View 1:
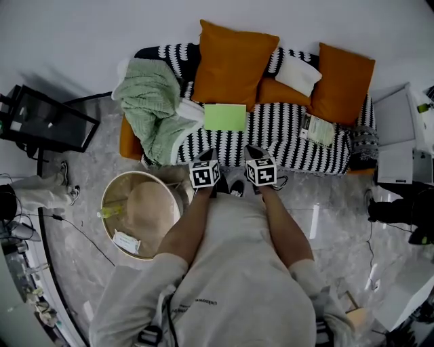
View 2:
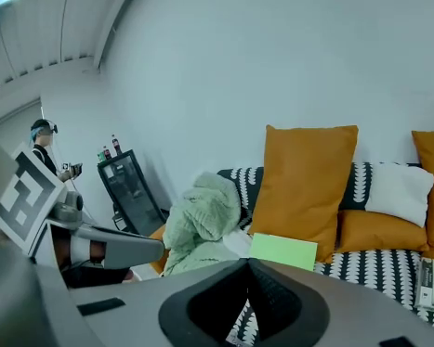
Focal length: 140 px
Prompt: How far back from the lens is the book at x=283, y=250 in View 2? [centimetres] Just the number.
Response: 39.4

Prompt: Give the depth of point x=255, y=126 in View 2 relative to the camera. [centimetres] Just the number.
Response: 69.9

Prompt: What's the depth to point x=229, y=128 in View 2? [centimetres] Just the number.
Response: 81.9

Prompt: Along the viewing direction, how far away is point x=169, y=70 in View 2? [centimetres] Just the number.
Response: 99.3

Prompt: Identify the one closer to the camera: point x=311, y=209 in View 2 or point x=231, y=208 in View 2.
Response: point x=311, y=209 in View 2

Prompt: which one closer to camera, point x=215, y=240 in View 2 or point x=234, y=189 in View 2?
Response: point x=215, y=240 in View 2

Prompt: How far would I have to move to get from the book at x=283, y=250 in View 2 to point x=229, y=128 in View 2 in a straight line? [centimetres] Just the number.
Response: 69.7

